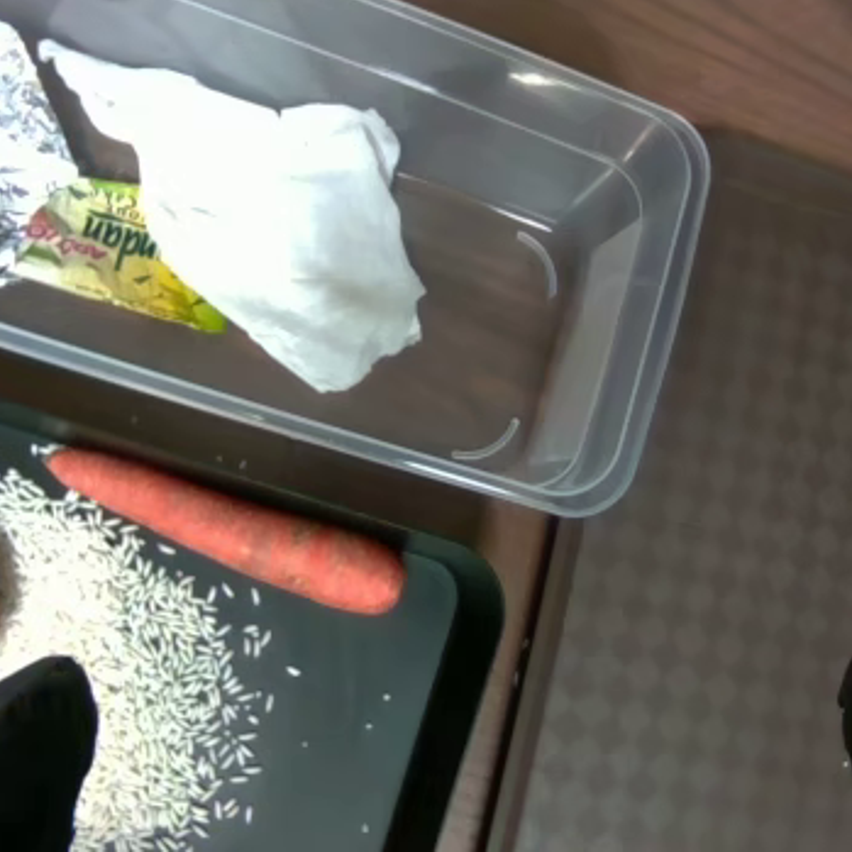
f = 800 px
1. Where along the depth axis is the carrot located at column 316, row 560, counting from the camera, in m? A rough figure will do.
~0.28 m
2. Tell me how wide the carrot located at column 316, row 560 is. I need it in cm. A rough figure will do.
~2 cm
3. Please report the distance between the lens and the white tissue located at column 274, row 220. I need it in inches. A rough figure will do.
~11 in
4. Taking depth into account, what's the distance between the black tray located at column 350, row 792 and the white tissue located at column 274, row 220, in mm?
~217 mm
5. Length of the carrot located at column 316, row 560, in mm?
~133 mm
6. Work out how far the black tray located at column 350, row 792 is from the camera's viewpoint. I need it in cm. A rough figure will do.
~30 cm
